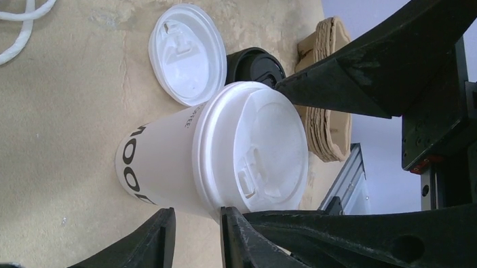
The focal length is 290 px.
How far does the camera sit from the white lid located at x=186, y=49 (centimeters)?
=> About 27.8 cm.
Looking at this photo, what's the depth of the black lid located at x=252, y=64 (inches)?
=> About 11.8 in.
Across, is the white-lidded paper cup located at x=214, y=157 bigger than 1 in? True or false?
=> True.
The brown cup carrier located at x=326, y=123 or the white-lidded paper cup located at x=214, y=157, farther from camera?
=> The brown cup carrier.
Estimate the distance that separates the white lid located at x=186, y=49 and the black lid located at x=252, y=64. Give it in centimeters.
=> About 7.0 cm.
